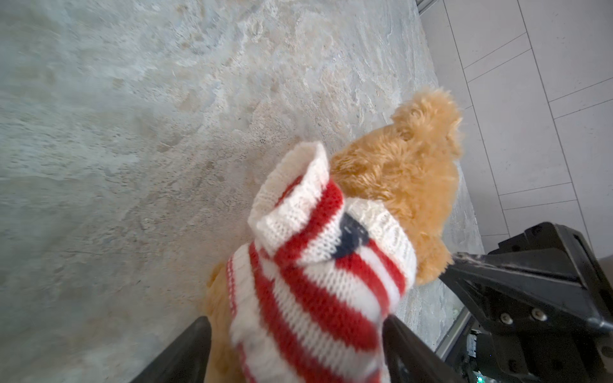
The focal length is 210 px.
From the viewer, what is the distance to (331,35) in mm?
320

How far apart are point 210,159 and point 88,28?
4.38 inches

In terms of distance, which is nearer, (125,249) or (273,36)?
(125,249)

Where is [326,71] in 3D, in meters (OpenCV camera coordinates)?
(0.042, -0.173, 0.297)

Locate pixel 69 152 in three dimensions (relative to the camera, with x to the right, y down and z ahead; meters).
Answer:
(-0.139, -0.030, 0.131)

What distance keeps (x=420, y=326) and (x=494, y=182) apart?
479mm

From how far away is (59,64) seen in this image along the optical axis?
0.136 metres

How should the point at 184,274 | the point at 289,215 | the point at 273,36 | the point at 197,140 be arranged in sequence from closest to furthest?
the point at 289,215, the point at 184,274, the point at 197,140, the point at 273,36

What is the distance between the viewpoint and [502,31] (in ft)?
1.716

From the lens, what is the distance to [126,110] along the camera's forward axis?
15.2 centimetres

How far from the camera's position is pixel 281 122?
0.233 meters

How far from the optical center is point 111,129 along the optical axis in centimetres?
14.5

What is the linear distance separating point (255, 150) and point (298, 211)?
5.51 inches

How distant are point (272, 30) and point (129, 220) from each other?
24.1 cm

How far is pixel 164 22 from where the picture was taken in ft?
0.588

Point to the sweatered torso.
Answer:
[318, 298]

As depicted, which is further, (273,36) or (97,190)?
(273,36)

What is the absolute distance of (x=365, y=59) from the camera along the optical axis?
0.369m
